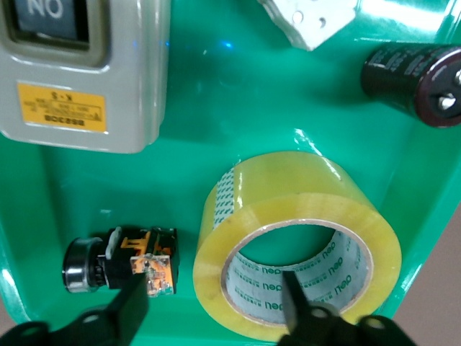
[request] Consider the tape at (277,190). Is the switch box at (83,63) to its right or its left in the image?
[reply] left
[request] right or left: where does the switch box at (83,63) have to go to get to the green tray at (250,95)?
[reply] right
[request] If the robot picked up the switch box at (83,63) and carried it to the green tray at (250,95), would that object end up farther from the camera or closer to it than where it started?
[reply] farther
